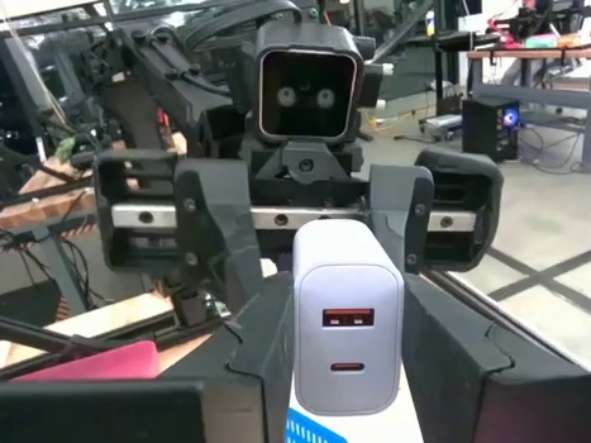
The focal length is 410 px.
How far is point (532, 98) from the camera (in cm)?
323.7
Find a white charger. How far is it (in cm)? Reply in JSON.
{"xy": [348, 279], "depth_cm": 9.6}
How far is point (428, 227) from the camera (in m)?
0.20
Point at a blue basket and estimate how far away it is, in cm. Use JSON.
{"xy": [304, 429], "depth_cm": 40.3}
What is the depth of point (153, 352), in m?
0.52
